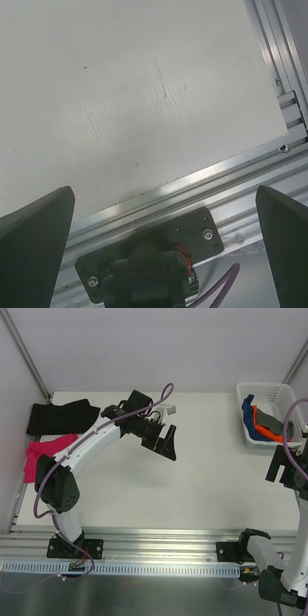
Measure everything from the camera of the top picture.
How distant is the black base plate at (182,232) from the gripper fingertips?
Approximately 31.6 cm
